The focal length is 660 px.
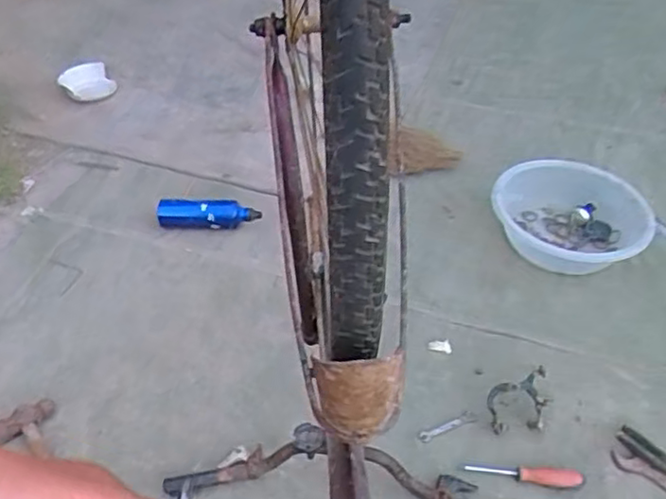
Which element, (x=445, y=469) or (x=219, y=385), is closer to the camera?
(x=445, y=469)

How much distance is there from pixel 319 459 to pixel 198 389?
0.27 metres

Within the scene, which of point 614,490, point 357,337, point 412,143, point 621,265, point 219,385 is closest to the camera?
point 357,337

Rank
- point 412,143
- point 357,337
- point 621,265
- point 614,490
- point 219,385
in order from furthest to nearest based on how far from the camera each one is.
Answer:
point 412,143 → point 621,265 → point 219,385 → point 614,490 → point 357,337

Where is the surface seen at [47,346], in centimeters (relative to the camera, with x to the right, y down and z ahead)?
(-59.4, 20.2, 134.3)

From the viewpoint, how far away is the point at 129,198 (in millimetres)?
1702

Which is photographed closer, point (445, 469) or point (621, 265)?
point (445, 469)

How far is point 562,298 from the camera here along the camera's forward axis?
1352 mm

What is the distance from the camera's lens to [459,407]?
1173 millimetres

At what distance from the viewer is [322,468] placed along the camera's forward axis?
109.3 cm

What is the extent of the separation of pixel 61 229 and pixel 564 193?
1153mm

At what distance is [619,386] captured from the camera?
1.20m

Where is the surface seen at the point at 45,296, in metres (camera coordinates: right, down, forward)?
(-0.635, 0.104, 1.425)

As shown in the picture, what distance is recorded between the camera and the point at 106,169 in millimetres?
1757

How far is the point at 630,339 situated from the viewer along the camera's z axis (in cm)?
126.8

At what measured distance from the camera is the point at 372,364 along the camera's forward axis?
14.39 inches

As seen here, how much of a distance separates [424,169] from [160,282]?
67.5 cm

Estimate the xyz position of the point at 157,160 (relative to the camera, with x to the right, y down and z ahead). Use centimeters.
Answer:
(-46.6, -23.7, 172.8)

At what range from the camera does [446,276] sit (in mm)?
1409

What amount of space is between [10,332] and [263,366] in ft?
1.85

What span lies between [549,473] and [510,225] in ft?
1.71

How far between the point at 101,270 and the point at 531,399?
935mm

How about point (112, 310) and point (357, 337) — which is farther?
point (112, 310)
